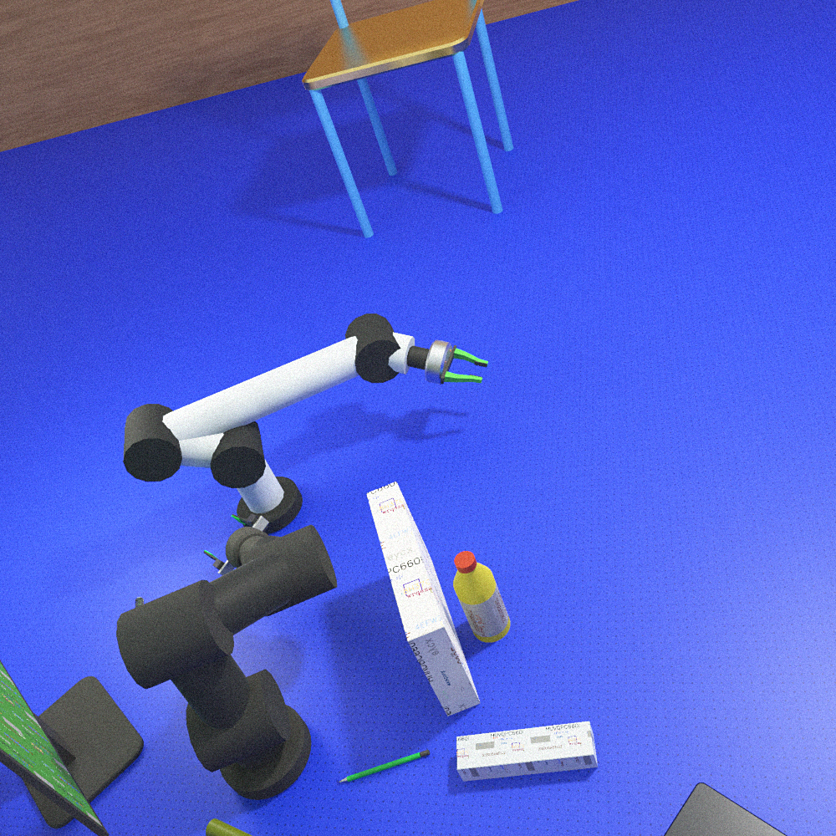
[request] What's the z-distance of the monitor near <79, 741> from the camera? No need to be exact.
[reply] 4 feet
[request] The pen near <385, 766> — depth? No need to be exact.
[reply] 4 feet
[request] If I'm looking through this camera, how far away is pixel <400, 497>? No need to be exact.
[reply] 4 feet
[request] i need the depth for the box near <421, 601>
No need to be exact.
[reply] 4 feet
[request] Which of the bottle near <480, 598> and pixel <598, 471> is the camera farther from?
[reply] Pixel <598, 471>
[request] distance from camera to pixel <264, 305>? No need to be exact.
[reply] 7 feet
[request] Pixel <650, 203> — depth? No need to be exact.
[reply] 7 feet
